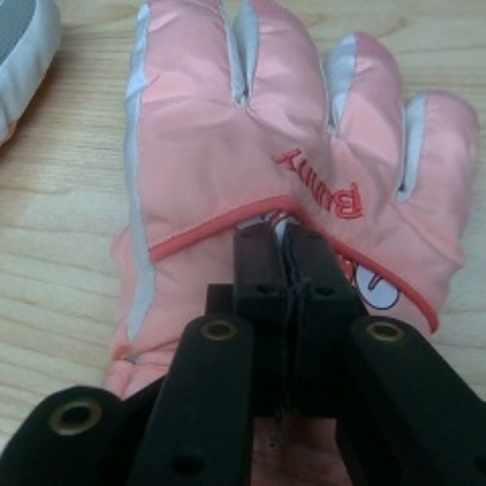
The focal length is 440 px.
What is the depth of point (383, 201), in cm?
11.7
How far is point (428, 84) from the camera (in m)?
0.17
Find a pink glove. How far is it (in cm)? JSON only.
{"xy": [272, 136], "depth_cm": 11.3}
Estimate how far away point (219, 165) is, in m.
0.11
